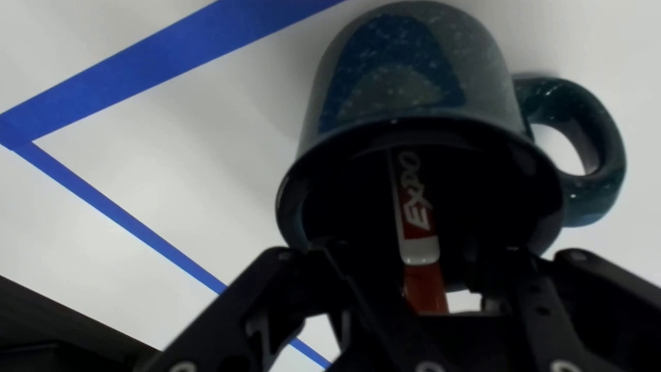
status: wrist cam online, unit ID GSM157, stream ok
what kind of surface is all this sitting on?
White surface with blue tape lines
The pen at (415, 211) or point (252, 63): which one is farther away from the camera?
point (252, 63)
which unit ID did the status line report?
The status line reported unit ID GSM157.
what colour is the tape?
The tape is blue.
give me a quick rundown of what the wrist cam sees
A dark teal speckled mug is tipped on its side with its opening facing the gripper, and an Expo marker with a red end is at the opening. The black gripper fingers are at the bottom of the view. Blue tape lines run across the white surface on the left.
